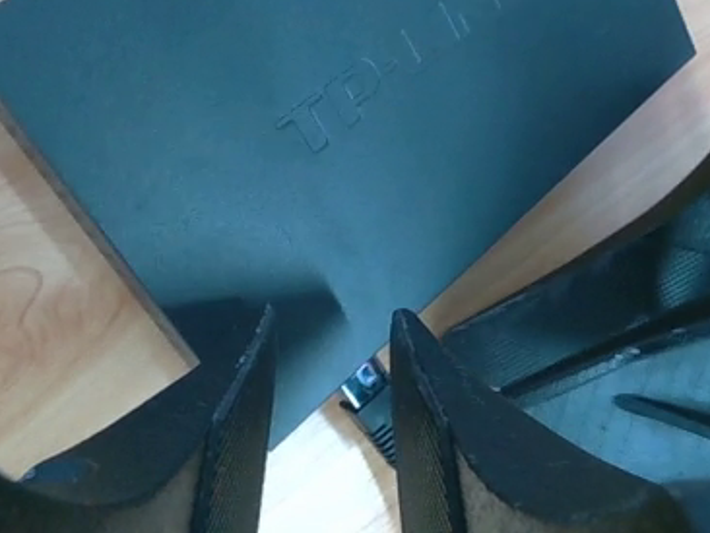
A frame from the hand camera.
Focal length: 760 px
The actual distance between the surface at 699,400 and the surface at 478,59 is close to 8.6 centimeters.
The actual distance between the surface at 229,51 and the surface at 615,2 is close to 10.7 centimeters.
The actual distance between the surface at 2,231 and the surface at 606,392 is close to 12.5 centimeters.
